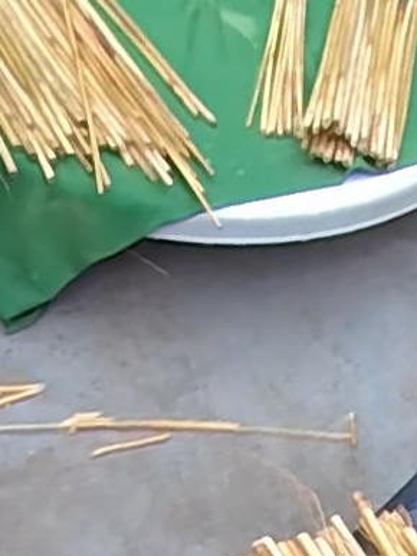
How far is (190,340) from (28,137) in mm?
347

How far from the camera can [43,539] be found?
3.145ft

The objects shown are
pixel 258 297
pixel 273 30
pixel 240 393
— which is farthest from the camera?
pixel 273 30

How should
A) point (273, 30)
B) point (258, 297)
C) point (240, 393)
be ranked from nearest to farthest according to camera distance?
point (240, 393) < point (258, 297) < point (273, 30)

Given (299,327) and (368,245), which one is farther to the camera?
(368,245)

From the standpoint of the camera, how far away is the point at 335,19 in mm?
1504

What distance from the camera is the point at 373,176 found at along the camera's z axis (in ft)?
3.983

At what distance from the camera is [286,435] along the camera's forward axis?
109.2 cm

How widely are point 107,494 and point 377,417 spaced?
1.192ft

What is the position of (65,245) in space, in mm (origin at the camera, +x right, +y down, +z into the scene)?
(-185, -41, 1163)

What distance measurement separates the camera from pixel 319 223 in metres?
1.202

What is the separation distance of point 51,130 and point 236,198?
268mm

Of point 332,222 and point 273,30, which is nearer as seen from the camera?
point 332,222

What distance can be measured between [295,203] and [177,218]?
0.526 feet

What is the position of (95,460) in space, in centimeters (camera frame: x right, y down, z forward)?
(-13.5, 21.8, 105.4)

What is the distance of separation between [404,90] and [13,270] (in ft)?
2.121

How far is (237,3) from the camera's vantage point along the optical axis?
62.00 inches

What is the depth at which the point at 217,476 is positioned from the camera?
3.394ft

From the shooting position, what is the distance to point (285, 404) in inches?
44.76

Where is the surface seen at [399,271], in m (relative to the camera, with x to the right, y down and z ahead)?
(0.304, -0.010, 1.407)

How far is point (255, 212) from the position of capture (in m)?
1.163

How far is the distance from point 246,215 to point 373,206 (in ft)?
0.602

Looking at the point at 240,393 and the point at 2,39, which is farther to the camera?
the point at 2,39
